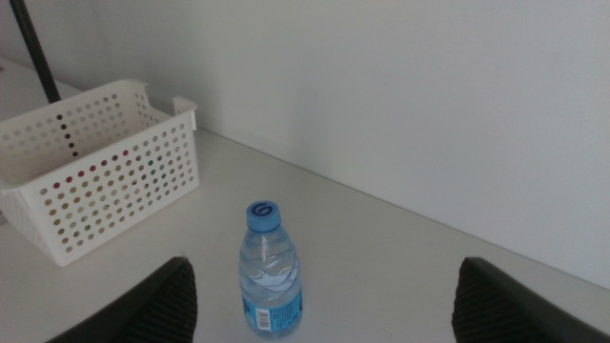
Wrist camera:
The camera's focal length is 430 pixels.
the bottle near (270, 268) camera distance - 40 centimeters
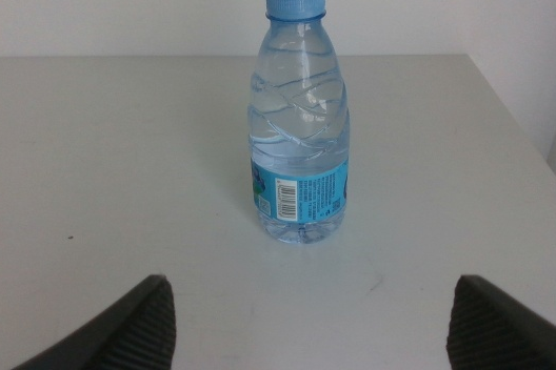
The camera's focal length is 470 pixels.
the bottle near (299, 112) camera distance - 27 centimeters
